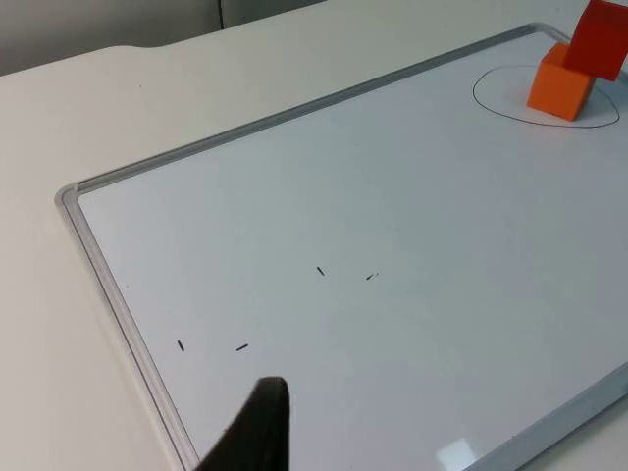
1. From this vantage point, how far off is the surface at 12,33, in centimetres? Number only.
69.5
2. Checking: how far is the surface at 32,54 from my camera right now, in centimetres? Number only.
72.1
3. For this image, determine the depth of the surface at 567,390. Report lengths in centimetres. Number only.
41.7
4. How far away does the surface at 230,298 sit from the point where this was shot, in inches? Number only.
18.4
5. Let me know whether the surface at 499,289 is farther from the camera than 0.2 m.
Yes.
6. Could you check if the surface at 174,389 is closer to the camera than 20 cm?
No.
